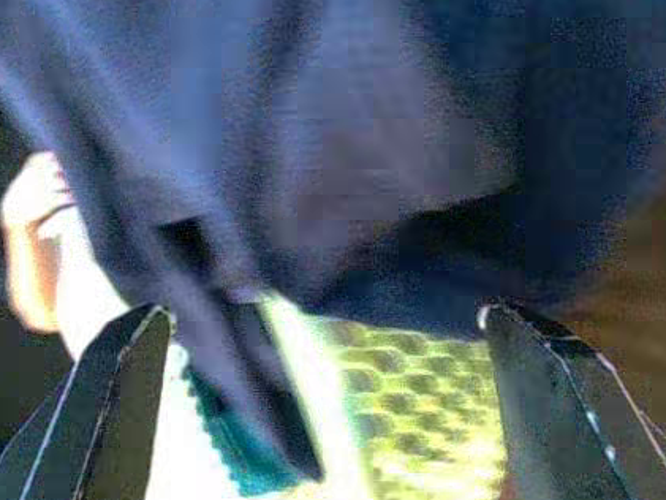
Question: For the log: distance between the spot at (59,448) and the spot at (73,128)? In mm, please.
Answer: approx. 145 millimeters

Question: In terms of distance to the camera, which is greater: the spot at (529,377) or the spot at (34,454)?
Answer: the spot at (529,377)

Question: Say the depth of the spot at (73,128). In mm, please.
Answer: approx. 192 millimeters

